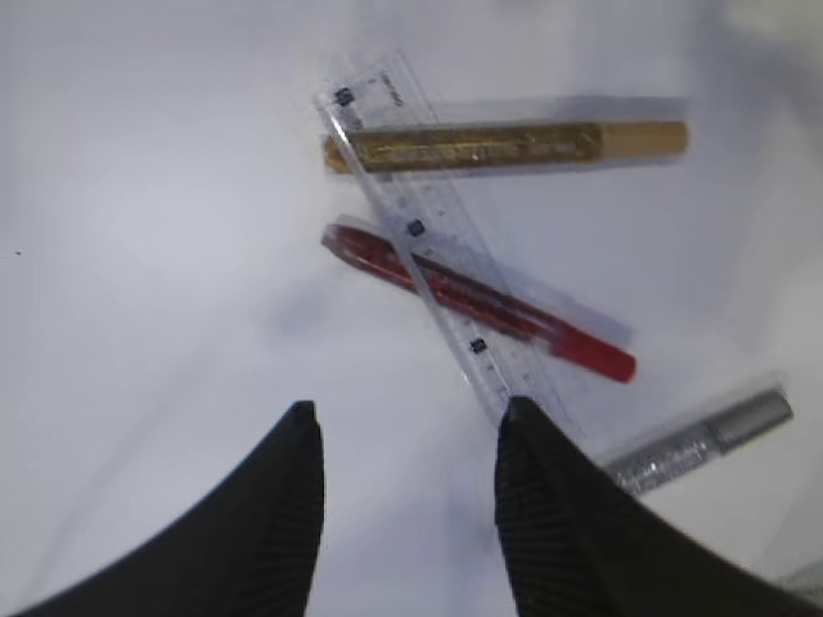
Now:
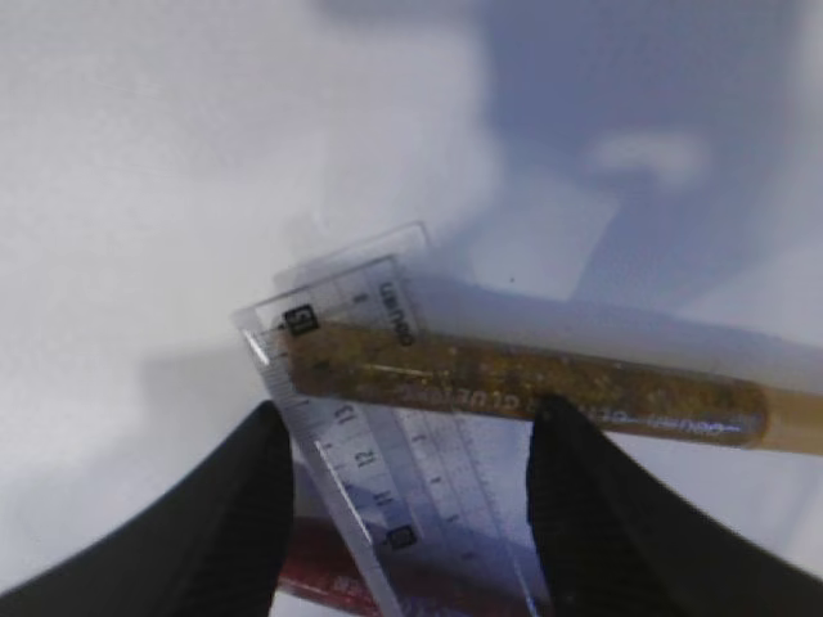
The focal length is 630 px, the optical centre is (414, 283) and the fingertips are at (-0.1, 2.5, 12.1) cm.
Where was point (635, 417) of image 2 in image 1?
[523, 150]
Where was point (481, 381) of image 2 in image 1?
[432, 144]
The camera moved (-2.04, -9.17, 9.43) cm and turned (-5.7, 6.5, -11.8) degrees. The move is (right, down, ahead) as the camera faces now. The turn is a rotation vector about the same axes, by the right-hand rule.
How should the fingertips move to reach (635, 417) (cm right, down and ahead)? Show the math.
In image 1: (523, 150)
Lens distortion: small
With the camera's turn undone = (523, 150) rotated by (5.7, -6.5, 11.8) degrees = (484, 104)
Parallax in y = 104 - 417 = -313 px
Pixels from centre = 104 - 283 = -179 px
Depth = (focal length * move down - pixels from centre * move ahead) / parallax = (630 * (-9.17) - (-179) * 9.43) / (-313) = (-5777.1 - (-1687.97)) / (-313) = -4089.13 / (-313) = 13.1 cm
Right of the camera = (x - centre x) * depth / focal length = (635 - 414) * 13.1 / 630 = 4.6 cm
Down from the camera = (y - centre y) * depth / focal length = (417 - 283) * 13.1 / 630 = 2.8 cm
From the fingertips = (right, down, depth) - fingertips = (4.6, 2.8, 13.1) - (-0.1, 2.5, 12.1) = (4.7, 0.3, 1.0) cm
Would the fingertips close on that exact spot? maybe
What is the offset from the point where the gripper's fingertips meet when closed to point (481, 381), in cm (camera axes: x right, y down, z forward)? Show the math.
In image 1: (432, 144)
Lens distortion: small
With the camera's turn undone = (432, 144) rotated by (5.7, -6.5, 11.8) degrees = (396, 76)
Parallax in y = 76 - 381 = -305 px
Pixels from centre = 76 - 283 = -207 px
Depth = (focal length * move down - pixels from centre * move ahead) / parallax = (630 * (-9.17) - (-207) * 9.43) / (-305) = (-5777.1 - (-1952.01)) / (-305) = -3825.09 / (-305) = 12.5 cm
Right of the camera = (x - centre x) * depth / focal length = (481 - 414) * 12.5 / 630 = 1.3 cm
Down from the camera = (y - centre y) * depth / focal length = (381 - 283) * 12.5 / 630 = 1.9 cm
From the fingertips = (right, down, depth) - fingertips = (1.3, 1.9, 12.5) - (-0.1, 2.5, 12.1) = (1.4, -0.6, 0.4) cm
Would the fingertips close on that exact spot? maybe
